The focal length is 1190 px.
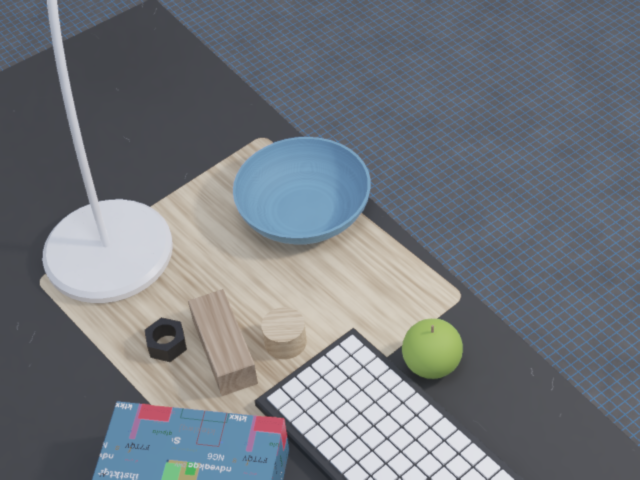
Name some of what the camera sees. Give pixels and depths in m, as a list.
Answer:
- block (223, 342): 1.190 m
- nut (162, 331): 1.237 m

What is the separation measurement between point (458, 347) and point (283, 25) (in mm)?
1557

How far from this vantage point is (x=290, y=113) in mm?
2414

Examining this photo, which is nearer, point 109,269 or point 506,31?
point 109,269

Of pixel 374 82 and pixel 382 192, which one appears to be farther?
pixel 374 82

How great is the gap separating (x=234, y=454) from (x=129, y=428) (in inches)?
4.10

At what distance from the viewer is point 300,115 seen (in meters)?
2.408

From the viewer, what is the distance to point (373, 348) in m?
1.200

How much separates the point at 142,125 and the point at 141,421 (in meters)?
0.465

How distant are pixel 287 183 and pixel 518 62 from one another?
1.227 metres

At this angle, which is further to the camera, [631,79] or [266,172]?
[631,79]

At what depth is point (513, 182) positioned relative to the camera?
7.387ft

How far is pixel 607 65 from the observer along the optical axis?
2.446 metres

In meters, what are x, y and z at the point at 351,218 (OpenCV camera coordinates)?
(0.034, -0.023, 1.277)

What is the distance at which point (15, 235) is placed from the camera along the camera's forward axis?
1351 mm

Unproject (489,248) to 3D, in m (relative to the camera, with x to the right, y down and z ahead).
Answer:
(0.305, 0.015, 2.150)

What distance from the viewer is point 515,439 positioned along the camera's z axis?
3.735 feet

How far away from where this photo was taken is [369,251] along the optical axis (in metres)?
1.301
